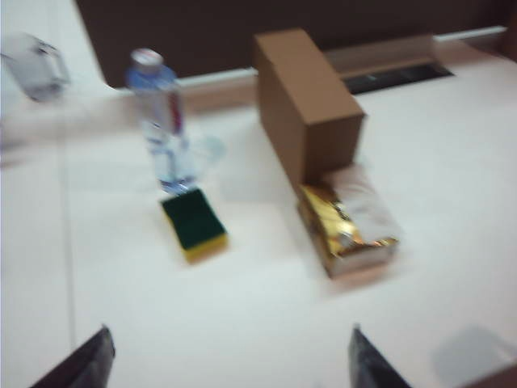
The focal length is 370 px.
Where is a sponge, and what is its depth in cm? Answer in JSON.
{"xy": [202, 234], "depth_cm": 55.0}
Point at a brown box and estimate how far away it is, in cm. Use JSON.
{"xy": [311, 117], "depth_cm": 50.1}
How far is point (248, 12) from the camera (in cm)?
73.9
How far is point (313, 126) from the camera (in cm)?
49.8
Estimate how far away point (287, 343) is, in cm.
48.1
